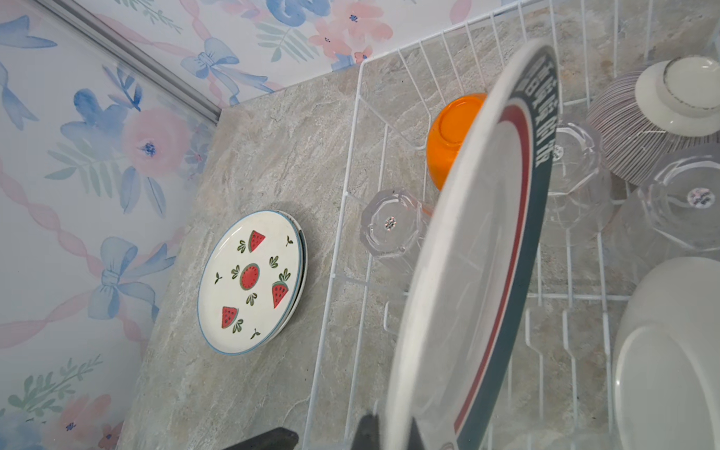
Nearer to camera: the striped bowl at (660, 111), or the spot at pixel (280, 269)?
striped bowl at (660, 111)
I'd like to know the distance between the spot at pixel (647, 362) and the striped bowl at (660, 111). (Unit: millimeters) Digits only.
179
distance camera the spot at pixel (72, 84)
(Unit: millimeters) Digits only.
671
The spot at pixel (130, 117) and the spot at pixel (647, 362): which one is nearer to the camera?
spot at pixel (647, 362)
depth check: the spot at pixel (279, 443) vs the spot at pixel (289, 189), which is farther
spot at pixel (289, 189)
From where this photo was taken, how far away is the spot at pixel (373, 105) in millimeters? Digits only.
557
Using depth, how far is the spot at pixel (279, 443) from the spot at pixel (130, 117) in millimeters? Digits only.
775
